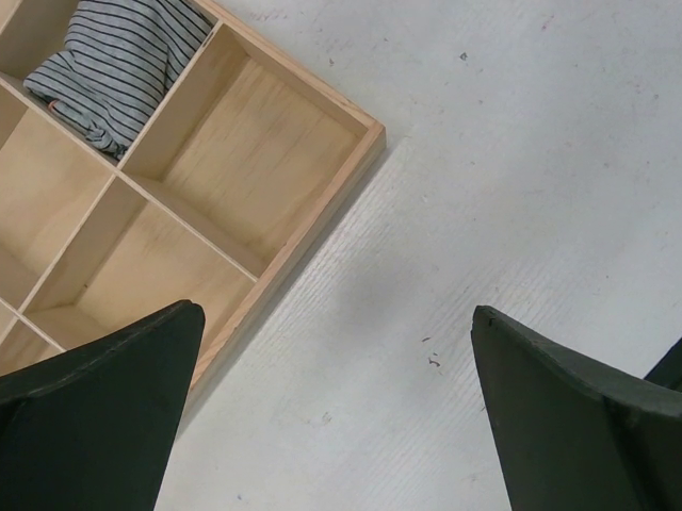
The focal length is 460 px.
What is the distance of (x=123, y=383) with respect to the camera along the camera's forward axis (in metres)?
0.10

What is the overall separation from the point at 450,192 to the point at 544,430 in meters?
0.23

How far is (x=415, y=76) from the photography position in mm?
302

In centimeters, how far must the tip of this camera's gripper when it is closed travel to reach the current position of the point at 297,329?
17.2

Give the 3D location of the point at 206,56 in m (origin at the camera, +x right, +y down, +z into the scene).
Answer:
(-0.079, -0.117, 0.274)

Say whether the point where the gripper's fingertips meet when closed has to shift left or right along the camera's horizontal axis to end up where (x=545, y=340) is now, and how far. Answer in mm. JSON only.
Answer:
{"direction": "right", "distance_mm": 50}

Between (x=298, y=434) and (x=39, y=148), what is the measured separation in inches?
10.73

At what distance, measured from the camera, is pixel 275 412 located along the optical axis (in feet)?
1.05

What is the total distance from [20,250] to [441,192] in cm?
30.0

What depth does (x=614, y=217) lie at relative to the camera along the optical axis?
0.29m

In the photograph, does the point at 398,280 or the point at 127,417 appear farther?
the point at 398,280

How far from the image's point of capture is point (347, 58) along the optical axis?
0.31 metres

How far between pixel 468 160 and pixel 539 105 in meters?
0.06

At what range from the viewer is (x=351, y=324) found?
311 mm

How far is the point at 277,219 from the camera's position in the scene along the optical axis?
0.31m

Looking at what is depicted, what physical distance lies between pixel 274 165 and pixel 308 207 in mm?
36

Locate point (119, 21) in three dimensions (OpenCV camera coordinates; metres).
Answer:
(-0.131, -0.138, 0.274)

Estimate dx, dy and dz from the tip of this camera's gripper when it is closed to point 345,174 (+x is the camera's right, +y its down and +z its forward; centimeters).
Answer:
(0.5, -6.4, 11.0)

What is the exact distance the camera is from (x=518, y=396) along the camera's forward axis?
0.10 m

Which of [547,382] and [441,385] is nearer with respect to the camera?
[547,382]

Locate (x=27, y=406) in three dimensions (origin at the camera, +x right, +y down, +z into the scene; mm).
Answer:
(-48, 23, 71)

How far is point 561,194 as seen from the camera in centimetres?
29.3

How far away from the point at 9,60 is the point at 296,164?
19.1 centimetres

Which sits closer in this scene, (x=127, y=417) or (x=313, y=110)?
(x=127, y=417)

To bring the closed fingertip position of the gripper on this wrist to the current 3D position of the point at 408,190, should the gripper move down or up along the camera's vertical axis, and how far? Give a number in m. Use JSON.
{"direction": "up", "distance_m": 0.062}
